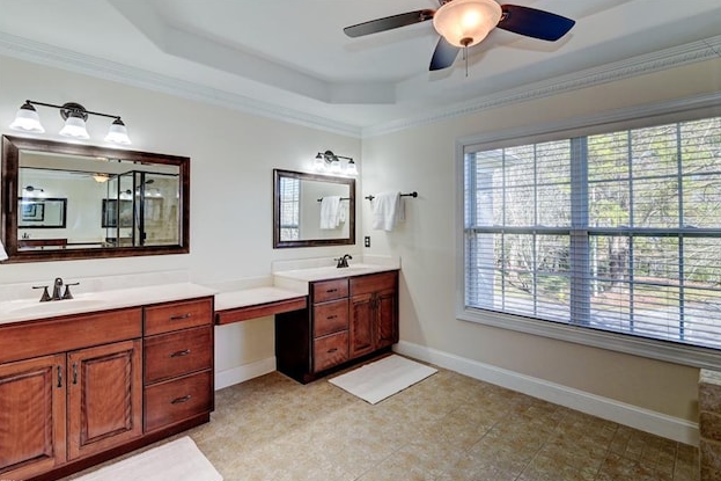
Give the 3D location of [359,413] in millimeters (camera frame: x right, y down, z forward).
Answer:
(-9, 1284, 2707)

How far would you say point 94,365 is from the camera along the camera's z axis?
2.06 m

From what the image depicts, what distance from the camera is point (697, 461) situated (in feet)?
6.92

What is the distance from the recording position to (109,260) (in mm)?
2613

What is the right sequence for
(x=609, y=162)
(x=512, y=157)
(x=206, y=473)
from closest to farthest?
(x=206, y=473)
(x=609, y=162)
(x=512, y=157)

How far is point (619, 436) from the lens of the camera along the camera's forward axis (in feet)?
7.82

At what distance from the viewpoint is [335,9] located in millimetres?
2257

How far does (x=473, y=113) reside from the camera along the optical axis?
10.9ft

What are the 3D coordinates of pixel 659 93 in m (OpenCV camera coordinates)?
(1.97, -0.97, 2.40)

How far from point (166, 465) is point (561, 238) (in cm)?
309

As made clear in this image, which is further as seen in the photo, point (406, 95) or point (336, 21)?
point (406, 95)

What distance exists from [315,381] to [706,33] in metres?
3.64

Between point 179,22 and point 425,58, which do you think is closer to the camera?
point 179,22

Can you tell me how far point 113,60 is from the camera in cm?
255

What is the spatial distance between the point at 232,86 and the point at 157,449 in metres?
2.64

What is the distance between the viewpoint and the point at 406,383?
10.5ft

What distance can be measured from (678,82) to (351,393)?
3.18m

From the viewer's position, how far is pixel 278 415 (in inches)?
105

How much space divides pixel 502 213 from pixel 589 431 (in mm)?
1725

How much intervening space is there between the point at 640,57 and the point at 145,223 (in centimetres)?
366

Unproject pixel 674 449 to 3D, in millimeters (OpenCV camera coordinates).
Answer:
(1950, 1295, 2244)

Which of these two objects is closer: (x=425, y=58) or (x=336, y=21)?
(x=336, y=21)

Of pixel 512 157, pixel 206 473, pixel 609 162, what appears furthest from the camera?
pixel 512 157
